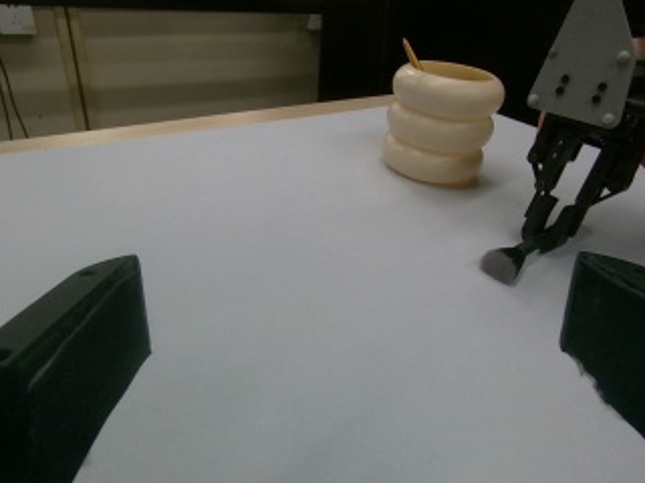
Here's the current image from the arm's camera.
Distance, the holder located at (442, 123) to the brush located at (504, 264) in cm? Round it. Reply in plain English.
=> About 15 centimetres apart.
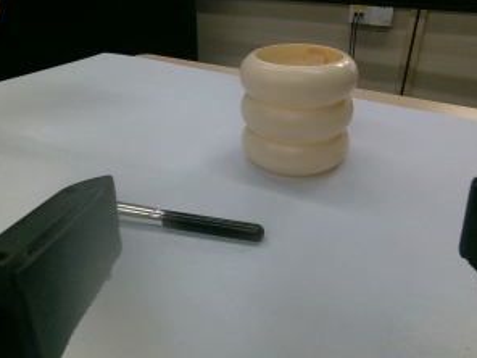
Distance, the brush located at (194, 221) to the cup located at (300, 108) in cm? Round it. Reply in plain English.
=> About 12 centimetres apart.
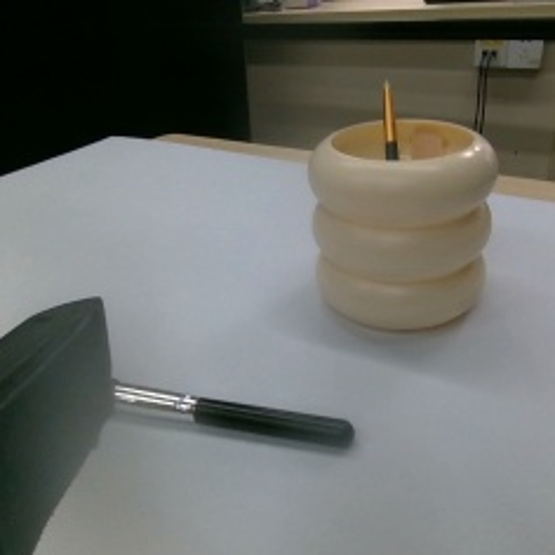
Distance, the cup located at (403, 222) to the brush located at (233, 415) in cm? Round it. Reply in plain English.
=> About 12 centimetres apart.
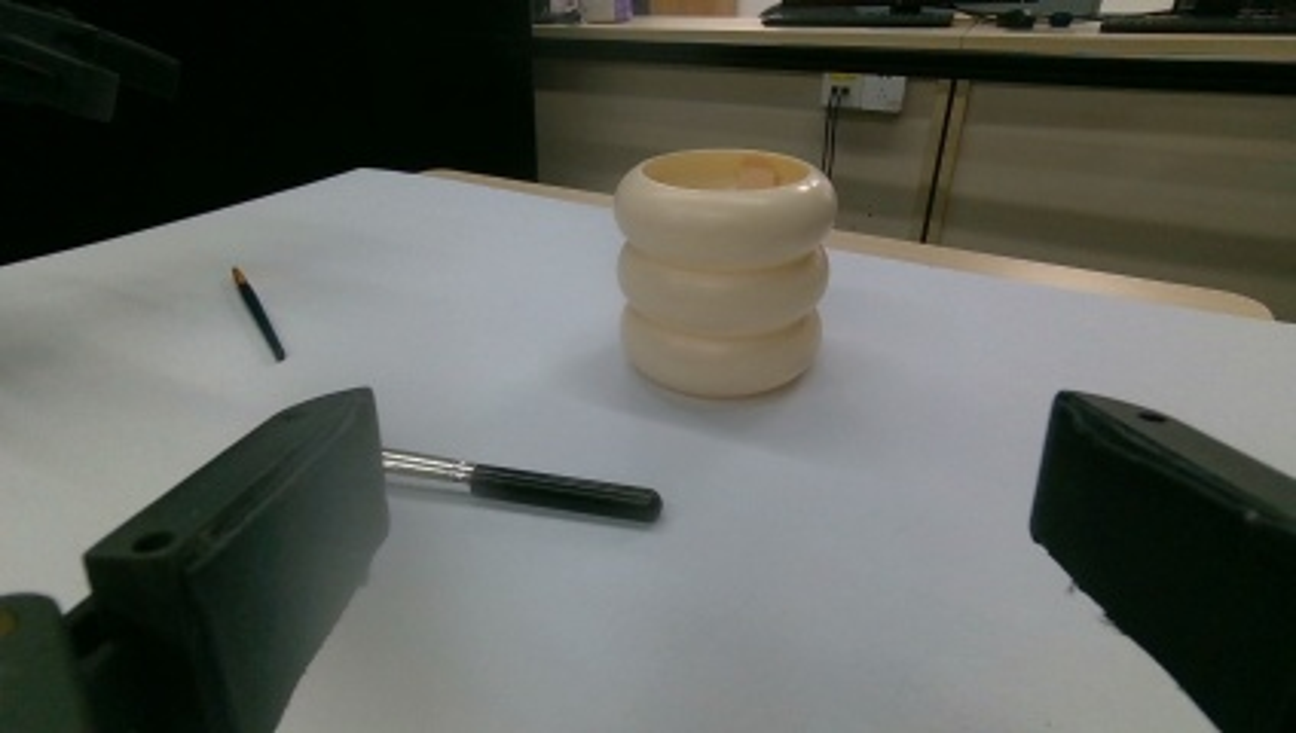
Distance, the holder located at (725, 276) to the makeup brush located at (536, 490) in cm? Round it. Reply in plain English.
=> About 12 centimetres apart.
